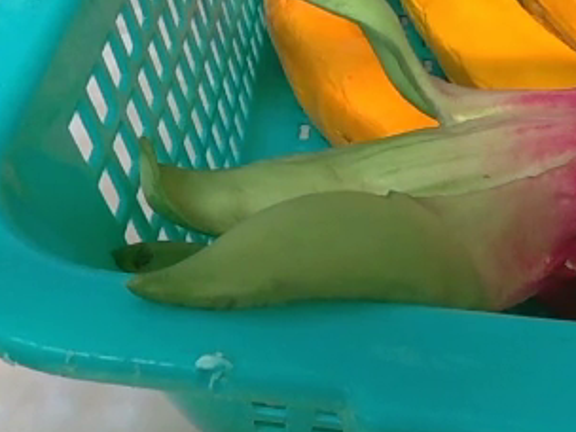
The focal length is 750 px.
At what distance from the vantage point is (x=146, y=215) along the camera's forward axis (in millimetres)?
150

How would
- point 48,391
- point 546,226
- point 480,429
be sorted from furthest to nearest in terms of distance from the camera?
point 48,391 > point 546,226 > point 480,429

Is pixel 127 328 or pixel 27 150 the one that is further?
pixel 27 150

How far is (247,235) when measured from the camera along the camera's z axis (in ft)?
0.285

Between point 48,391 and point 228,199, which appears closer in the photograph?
point 228,199

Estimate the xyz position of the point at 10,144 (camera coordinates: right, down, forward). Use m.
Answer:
(-0.039, -0.010, 0.105)

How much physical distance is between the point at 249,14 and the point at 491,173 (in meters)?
0.139

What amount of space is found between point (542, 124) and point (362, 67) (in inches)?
3.36

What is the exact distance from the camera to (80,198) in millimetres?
124

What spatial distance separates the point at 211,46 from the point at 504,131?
0.097 metres

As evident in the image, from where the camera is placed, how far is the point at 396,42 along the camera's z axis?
0.491ft

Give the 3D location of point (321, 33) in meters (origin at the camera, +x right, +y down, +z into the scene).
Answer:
(0.010, -0.057, 0.231)

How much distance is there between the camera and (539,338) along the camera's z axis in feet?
0.275

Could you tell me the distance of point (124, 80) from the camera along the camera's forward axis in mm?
147

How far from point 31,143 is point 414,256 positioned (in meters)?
0.058

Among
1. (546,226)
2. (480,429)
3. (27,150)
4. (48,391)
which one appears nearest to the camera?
(480,429)

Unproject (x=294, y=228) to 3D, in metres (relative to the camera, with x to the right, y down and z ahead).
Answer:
(0.001, 0.001, 0.088)

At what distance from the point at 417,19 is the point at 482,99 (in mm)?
132

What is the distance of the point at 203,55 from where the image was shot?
20.1 cm

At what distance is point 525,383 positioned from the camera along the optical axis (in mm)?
80

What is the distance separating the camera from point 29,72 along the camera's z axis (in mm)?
114
